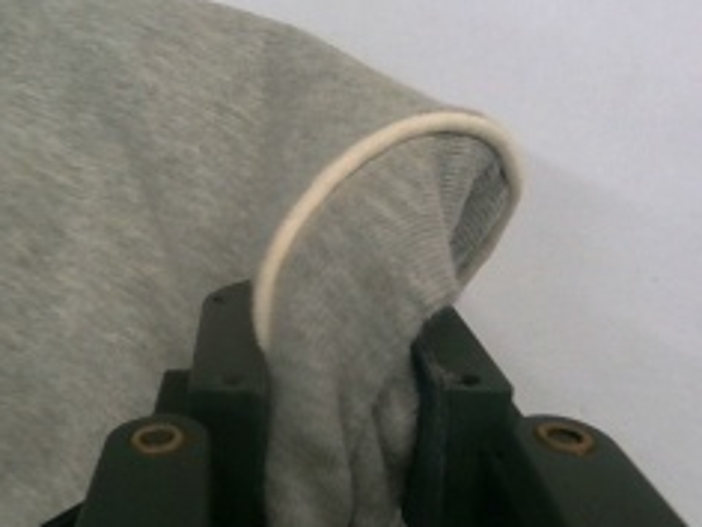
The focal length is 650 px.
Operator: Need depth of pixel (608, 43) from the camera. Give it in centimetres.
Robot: 17.9 centimetres
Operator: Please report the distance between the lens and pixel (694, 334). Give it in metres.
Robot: 0.152 metres
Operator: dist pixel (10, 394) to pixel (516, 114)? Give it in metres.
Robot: 0.133 metres
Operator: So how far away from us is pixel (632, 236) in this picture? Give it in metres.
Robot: 0.160 metres
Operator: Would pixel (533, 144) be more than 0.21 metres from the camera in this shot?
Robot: No
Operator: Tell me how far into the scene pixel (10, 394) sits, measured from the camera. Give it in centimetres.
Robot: 10.3 centimetres
